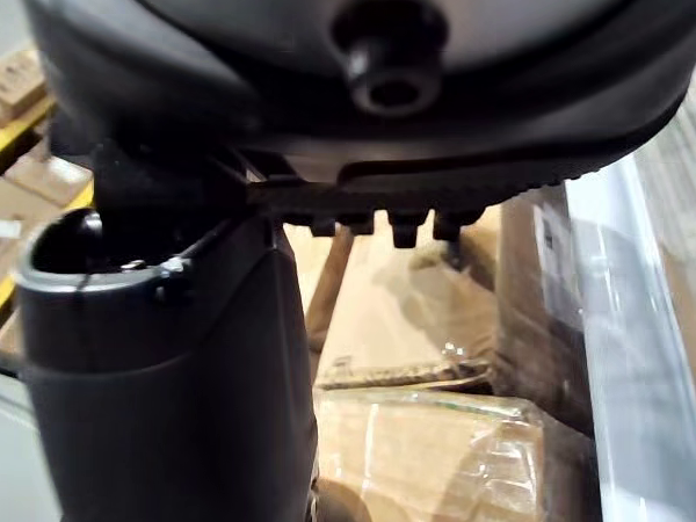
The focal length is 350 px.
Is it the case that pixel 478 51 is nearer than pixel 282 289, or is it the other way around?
pixel 478 51

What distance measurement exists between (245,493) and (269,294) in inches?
1.45

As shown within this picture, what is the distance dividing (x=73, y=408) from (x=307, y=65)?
6.2cm

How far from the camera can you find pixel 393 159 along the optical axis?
0.205ft

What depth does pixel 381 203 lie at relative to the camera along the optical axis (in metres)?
0.080

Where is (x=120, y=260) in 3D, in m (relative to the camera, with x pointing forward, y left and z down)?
(0.061, 0.039, 0.000)

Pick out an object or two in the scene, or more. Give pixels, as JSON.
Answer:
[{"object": "wrapped boxes", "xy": [419, 451]}]

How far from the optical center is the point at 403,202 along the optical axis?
0.257 ft

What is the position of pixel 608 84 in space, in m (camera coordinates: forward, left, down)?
(0.052, -0.039, -0.027)

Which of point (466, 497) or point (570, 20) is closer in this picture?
point (570, 20)

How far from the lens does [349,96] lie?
0.171 ft

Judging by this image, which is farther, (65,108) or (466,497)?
(466,497)

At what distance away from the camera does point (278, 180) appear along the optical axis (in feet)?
0.225

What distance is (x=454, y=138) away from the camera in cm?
5.7

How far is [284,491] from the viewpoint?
2.91 inches

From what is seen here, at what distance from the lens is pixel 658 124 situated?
2.46 inches

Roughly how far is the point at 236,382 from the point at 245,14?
0.184 feet

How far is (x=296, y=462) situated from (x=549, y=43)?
0.090 meters
